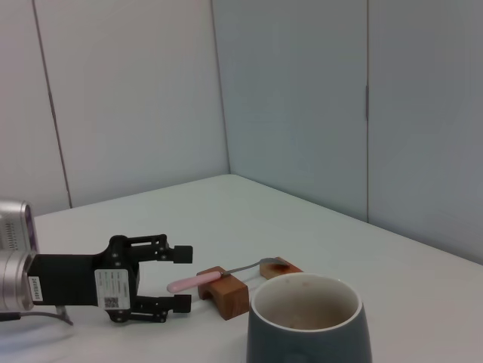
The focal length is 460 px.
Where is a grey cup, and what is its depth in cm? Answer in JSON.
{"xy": [307, 317], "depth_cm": 33.3}
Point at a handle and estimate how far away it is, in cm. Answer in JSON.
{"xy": [185, 283], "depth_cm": 46.4}
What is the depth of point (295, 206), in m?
0.78
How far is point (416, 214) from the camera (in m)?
0.61
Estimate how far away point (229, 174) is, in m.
1.02
